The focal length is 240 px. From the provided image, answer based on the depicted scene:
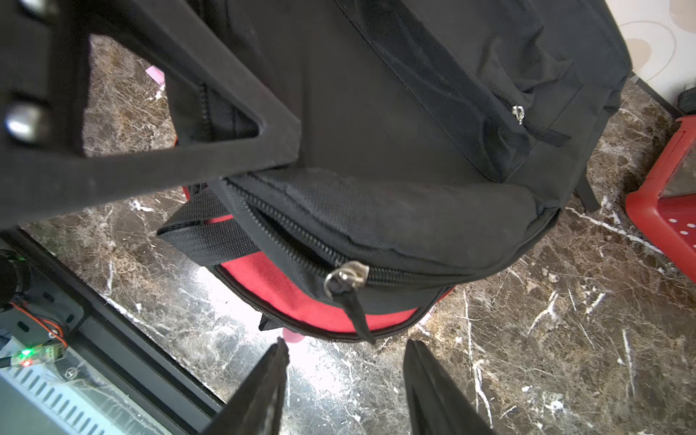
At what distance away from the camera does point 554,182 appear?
0.205m

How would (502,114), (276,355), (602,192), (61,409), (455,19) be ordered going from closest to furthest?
(276,355), (502,114), (455,19), (61,409), (602,192)

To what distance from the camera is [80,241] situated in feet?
1.016

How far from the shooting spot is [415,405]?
84 mm

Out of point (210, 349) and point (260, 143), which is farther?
point (210, 349)

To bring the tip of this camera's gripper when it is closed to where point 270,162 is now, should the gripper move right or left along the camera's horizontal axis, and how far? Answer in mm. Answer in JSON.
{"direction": "left", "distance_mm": 28}

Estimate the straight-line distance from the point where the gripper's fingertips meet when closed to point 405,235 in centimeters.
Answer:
4.9

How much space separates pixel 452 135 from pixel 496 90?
47mm

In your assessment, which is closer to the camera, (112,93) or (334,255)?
(334,255)

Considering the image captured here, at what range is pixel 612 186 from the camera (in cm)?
36.6

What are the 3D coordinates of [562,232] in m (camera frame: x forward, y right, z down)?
(0.356, 0.316, 0.022)

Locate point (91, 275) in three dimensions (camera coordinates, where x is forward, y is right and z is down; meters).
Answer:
(0.308, -0.323, 0.070)

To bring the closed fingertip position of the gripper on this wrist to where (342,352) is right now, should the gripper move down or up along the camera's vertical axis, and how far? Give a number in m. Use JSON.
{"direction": "down", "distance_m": 0.117}

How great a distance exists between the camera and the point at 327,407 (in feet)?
1.040

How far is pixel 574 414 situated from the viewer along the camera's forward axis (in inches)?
13.33

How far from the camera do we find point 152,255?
1.032ft

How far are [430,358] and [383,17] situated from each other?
241 millimetres

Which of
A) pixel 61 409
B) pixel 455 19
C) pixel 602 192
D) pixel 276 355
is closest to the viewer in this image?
pixel 276 355

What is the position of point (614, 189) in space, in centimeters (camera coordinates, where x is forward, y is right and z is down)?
(36.6, 40.5, -3.8)

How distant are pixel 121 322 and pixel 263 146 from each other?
36.9cm

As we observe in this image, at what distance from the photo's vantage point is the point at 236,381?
312 millimetres

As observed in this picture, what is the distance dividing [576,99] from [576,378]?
1.147 ft

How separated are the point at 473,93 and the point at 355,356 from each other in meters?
0.309

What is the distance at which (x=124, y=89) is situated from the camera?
1.067ft

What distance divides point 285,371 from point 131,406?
1.165 ft

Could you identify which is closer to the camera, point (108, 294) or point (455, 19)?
point (455, 19)

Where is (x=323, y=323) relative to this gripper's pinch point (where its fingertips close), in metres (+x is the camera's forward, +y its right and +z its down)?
(0.142, -0.022, 0.046)
